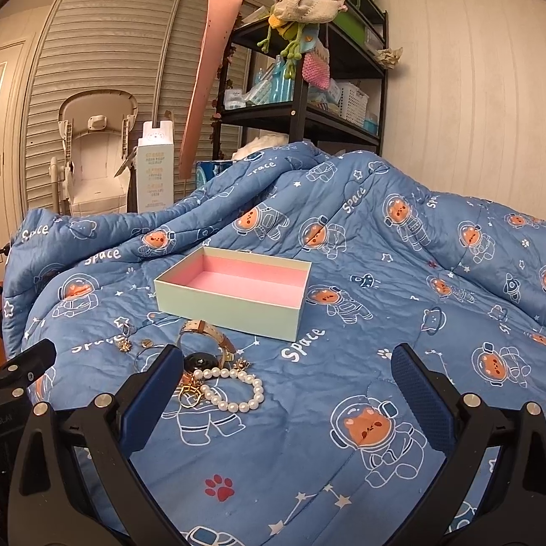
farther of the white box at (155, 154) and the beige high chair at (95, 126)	beige high chair
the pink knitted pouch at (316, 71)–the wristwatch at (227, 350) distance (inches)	35.0
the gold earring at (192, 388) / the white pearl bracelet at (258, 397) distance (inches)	2.5
